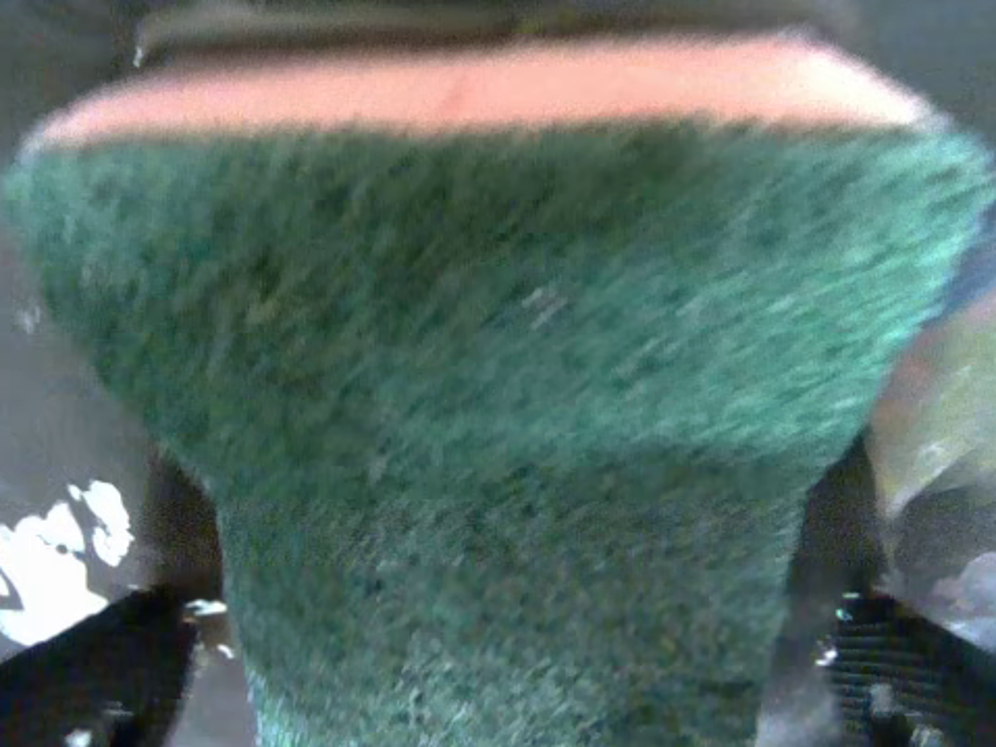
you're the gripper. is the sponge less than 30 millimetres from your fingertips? no
